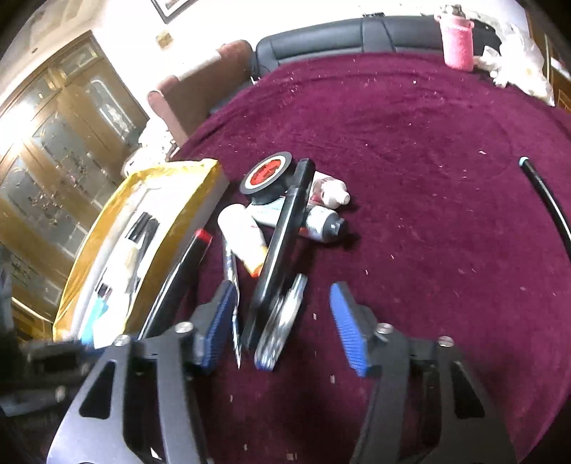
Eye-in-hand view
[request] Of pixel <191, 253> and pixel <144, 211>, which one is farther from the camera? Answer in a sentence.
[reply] I'd go with pixel <144, 211>.
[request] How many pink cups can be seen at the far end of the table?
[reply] There is one pink cup.
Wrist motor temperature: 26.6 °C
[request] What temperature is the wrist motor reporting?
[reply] The wrist motor is reporting 26.6 °C.
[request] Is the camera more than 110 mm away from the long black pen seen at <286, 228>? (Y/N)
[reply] Y
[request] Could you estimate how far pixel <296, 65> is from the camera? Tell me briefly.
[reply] Somewhere near 521 mm.
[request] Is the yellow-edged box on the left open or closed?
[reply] Open
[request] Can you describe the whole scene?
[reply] A gripper with blue-tipped fingers is reaching over a surface covered in dark purple cloth, towards a small pile of pens, tubes and other small items. A box with yellow edges holding more items sits on the left. Dark padded seating is visible in the background, and there is a wooden door with patterned glass on the left.
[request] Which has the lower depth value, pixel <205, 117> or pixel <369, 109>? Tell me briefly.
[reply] Looks like pixel <369, 109>.
